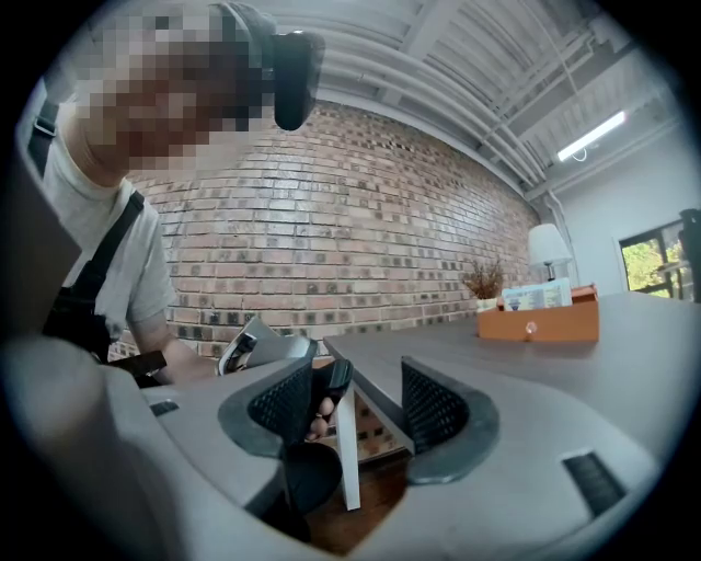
- measured depth of the spot at pixel 219,261: 529 mm
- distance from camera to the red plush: not in the image
- the spot at pixel 261,277 range from camera: 566 mm
- distance the brick wall at 362,219 to the spot at pixel 348,236: 113 mm
- small plant position in the image: 486,282
